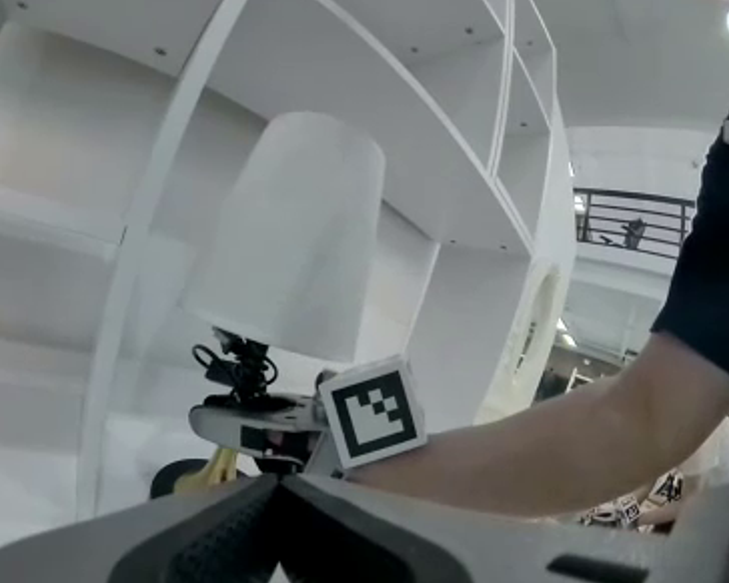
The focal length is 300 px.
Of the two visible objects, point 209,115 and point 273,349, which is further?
point 273,349

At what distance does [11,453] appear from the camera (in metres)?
0.136

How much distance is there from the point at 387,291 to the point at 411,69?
1.670ft

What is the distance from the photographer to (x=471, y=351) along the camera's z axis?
71.2cm

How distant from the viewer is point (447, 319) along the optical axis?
77.2 centimetres

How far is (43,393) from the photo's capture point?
232mm

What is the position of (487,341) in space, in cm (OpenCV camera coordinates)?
(28.5, 10.8, 69.5)

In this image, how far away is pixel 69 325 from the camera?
27.8cm

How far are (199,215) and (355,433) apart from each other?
0.387 meters

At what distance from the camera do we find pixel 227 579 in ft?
0.184

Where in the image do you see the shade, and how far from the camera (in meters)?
(293, 235), 0.202 meters

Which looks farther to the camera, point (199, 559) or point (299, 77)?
point (299, 77)

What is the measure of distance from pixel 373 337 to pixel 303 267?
1.755ft

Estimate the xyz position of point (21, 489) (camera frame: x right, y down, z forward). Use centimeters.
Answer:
(-28.5, 16.6, 11.5)

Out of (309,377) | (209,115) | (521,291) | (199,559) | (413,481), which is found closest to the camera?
(199,559)

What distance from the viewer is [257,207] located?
0.662 ft

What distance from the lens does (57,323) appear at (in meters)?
0.266

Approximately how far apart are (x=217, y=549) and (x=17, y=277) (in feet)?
1.438
